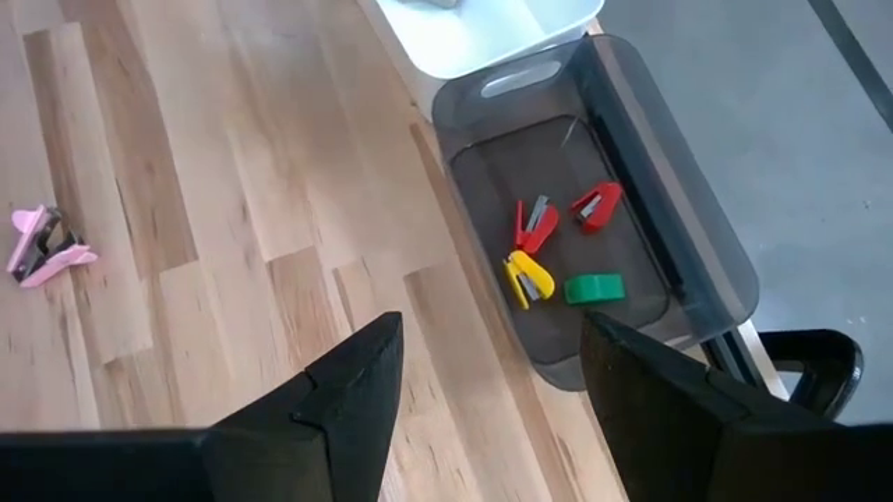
Which vertical edge of the picture, right or left, is nearest to the smoky grey bin near (695,265)? Answer in JSON. Answer: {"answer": "right"}
Splitting the photo into two halves along a vertical line through the gripper, is the red stapler remover found in the right or left part? Answer in JSON. Answer: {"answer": "right"}
Would you be wrong to say the smoky grey bin near (695,265) is in neither the centre nor the right of the picture? Answer in JSON. Answer: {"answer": "yes"}
